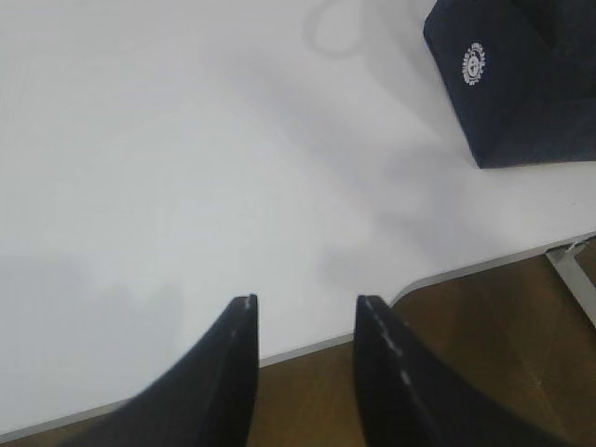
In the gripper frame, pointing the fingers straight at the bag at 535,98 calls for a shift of 175 mm to the right and 25 mm up.
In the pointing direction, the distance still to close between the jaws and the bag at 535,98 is 256 mm.
